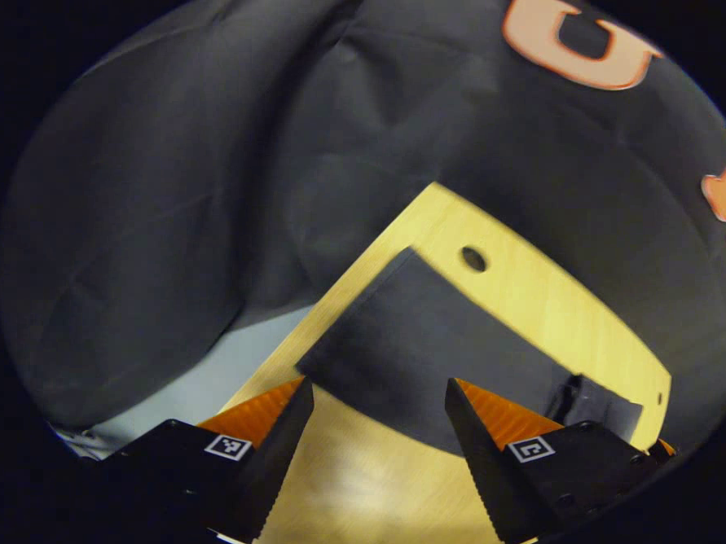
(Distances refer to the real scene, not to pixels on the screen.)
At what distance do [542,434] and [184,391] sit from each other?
115.5 centimetres

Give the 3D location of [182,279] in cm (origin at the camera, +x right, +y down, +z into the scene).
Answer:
(-41.3, 1.9, 49.0)

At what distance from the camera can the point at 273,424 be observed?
0.294ft

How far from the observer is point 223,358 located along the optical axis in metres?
0.90

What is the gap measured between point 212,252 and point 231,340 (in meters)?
0.60

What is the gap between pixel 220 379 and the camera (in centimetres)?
84.7

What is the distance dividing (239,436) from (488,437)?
97 mm

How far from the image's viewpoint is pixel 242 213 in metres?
0.51

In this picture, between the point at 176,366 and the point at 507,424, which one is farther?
the point at 176,366

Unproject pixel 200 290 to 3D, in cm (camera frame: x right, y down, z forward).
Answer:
(-41.6, 5.2, 57.4)

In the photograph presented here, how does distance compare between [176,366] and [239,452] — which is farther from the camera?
[176,366]

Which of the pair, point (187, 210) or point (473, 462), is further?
point (187, 210)

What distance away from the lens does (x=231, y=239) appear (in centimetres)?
54.4

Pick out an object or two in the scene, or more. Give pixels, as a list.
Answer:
- jeans (390,340)
- table (537,300)

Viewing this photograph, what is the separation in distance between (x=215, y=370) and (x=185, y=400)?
0.21m

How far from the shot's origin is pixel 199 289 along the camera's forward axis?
567 mm

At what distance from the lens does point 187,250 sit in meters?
0.45

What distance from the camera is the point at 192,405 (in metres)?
0.74
